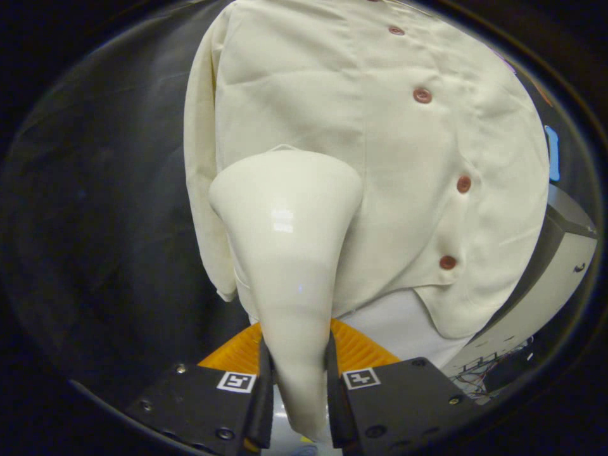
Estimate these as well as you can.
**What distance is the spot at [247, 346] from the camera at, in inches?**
about 3.7 inches

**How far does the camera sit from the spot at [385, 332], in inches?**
about 6.7 inches

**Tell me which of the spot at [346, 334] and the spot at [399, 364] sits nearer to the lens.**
the spot at [399, 364]

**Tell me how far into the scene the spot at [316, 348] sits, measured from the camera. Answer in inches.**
about 3.7 inches

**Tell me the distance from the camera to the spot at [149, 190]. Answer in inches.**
about 12.8 inches

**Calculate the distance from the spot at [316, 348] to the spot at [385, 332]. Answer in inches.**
about 4.5 inches

